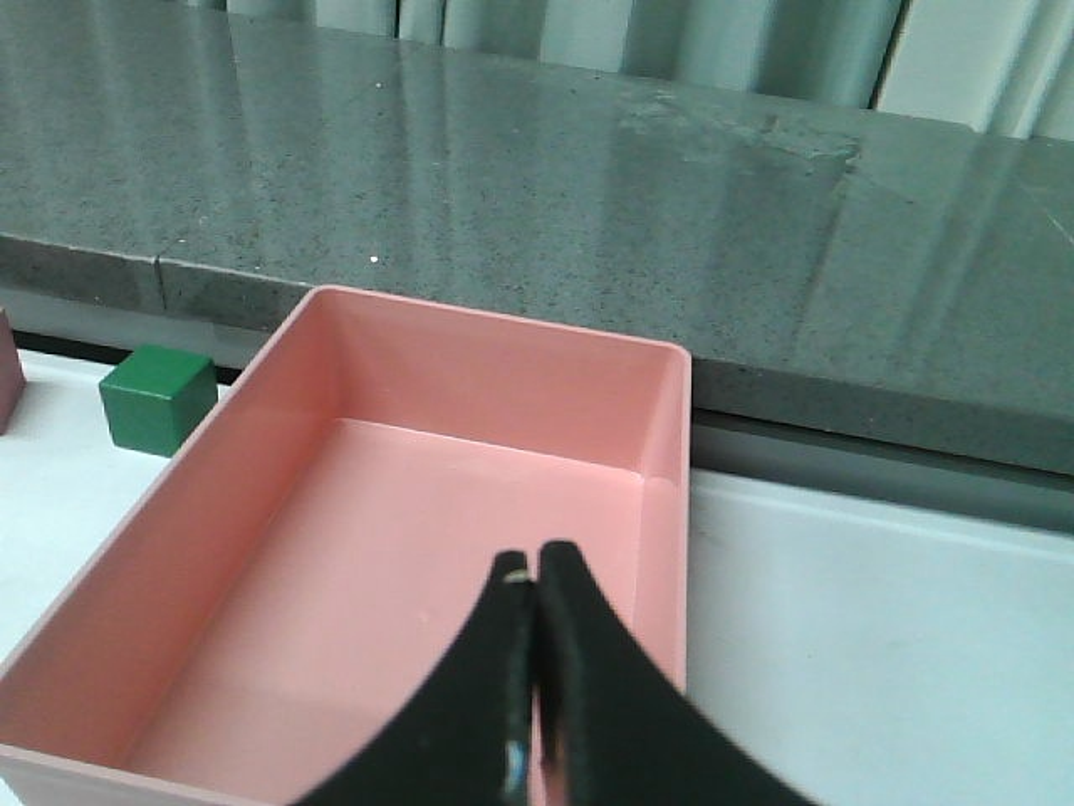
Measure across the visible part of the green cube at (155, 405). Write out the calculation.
Actual size ~ 6.7 cm
Edge pixels: (146, 452), (167, 348)
Size in the image = sqrt((167 - 146)**2 + (452 - 348)**2) = 106 px
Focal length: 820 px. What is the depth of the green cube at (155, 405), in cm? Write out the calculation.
Distance from the camera = focal length * actual size / size in the image = 820 * 6.7 / 106 = 51.8 cm
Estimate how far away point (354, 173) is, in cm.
68.5
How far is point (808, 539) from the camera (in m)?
0.53
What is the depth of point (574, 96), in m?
0.93
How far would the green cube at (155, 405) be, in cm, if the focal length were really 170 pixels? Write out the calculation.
Distance from the camera = focal length * actual size / size in the image = 170 * 6.7 / 106 = 10.7 cm
